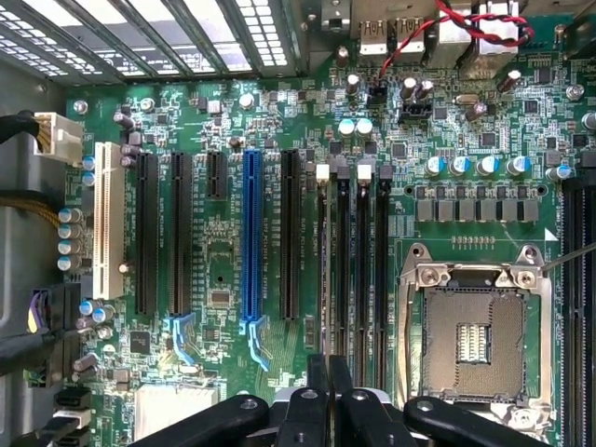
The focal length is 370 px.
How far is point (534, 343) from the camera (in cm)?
18.7
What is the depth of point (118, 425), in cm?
21.1
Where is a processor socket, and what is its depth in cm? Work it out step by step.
Pixel: (470, 336)
Edge pixels: (396, 329), (552, 332)
Apparent size = √((552 - 396)² + (332 - 329)²) = 156 px
Actual size ≈ 7.9 cm
Distance = focal length · actual size / apparent size = 370 · 7.9 / 156 = 18.7 cm
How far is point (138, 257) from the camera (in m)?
0.201
